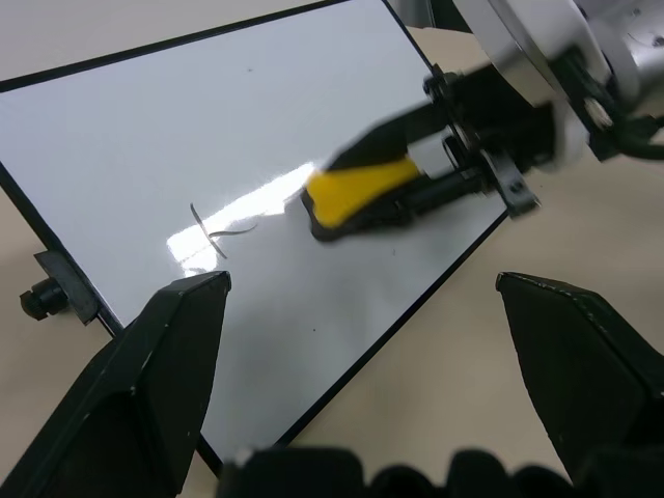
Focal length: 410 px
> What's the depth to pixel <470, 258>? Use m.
roughly 0.291 meters
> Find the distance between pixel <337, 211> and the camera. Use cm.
roughly 21.3 centimeters
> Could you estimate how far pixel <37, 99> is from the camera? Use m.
roughly 0.185 meters
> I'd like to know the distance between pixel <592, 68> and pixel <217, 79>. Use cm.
roughly 18.8 centimeters
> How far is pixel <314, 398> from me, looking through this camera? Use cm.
roughly 20.9 centimeters
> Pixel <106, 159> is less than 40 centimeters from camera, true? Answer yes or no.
yes
